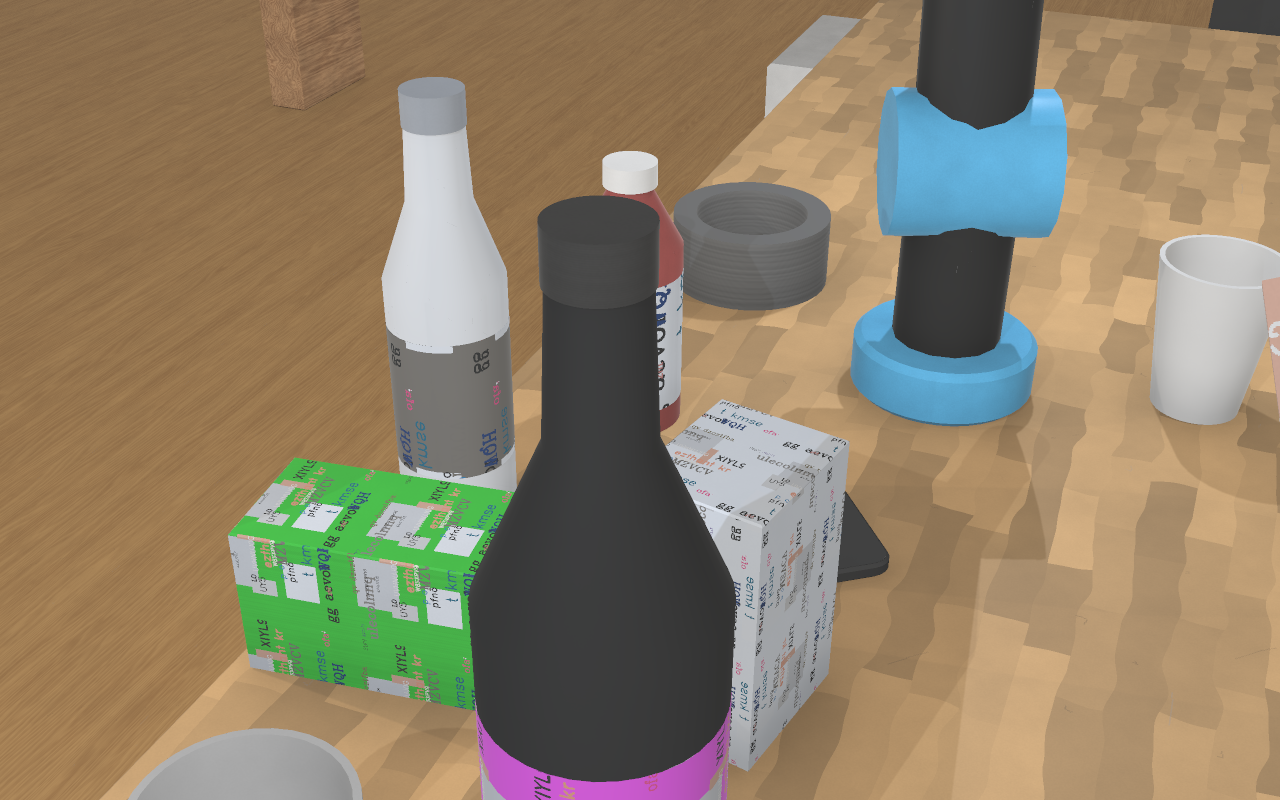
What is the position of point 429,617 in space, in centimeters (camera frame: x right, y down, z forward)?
(-8.9, 9.2, 62.0)

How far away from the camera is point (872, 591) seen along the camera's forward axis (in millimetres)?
716

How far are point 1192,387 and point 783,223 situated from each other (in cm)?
31.2

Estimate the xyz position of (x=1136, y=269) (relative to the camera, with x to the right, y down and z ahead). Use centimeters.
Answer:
(35.1, -9.2, 103.2)

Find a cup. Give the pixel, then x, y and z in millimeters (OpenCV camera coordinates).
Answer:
[1208,325], at (317, -41, 814)

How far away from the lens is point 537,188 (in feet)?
10.384

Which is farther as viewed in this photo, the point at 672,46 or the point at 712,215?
the point at 672,46

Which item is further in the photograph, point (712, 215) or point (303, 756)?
point (712, 215)

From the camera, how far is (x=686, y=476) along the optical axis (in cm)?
57.5

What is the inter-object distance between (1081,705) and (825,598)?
12.7cm

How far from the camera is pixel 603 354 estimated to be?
360mm

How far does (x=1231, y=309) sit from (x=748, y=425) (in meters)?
0.347

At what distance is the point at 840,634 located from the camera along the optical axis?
68.8 cm

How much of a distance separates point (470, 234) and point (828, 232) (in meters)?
0.372

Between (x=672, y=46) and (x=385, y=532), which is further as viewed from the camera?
(x=672, y=46)

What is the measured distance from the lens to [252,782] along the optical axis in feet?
1.675

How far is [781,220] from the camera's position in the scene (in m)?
1.031

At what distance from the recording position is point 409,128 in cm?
65.4
